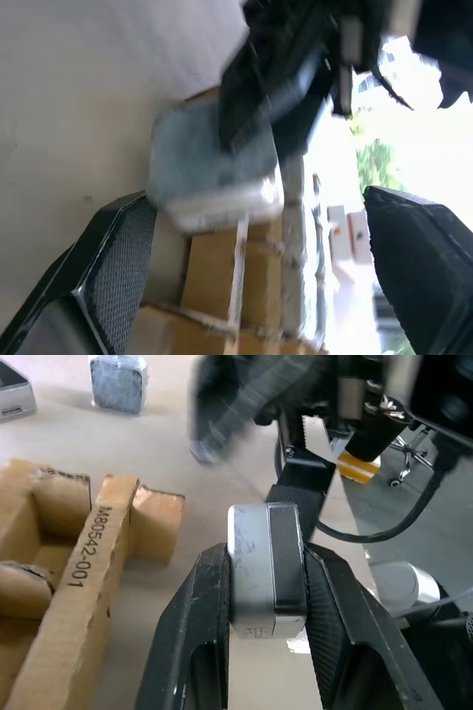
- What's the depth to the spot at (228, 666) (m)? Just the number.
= 0.070
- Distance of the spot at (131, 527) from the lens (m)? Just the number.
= 0.148
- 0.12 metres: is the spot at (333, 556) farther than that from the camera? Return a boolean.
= False
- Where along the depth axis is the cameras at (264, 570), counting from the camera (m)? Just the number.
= 0.082
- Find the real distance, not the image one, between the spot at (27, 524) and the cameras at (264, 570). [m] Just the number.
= 0.116
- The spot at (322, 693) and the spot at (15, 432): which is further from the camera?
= spot at (15, 432)
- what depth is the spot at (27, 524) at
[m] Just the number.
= 0.131
